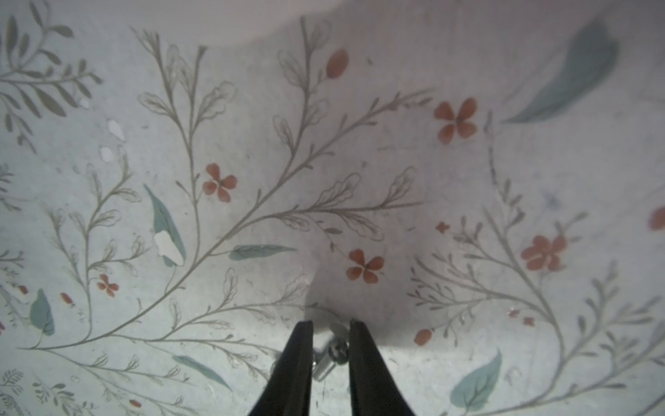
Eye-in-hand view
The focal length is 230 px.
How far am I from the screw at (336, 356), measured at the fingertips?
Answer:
15mm
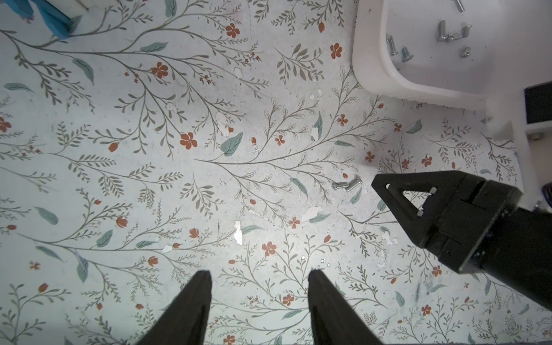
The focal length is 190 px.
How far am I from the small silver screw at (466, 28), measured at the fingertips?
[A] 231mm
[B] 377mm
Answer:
[B] 377mm
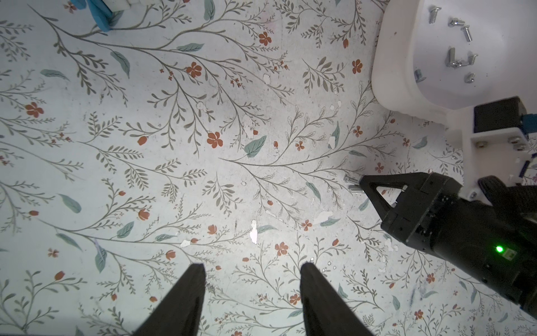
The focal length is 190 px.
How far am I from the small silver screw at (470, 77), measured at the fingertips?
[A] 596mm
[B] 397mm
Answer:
[B] 397mm
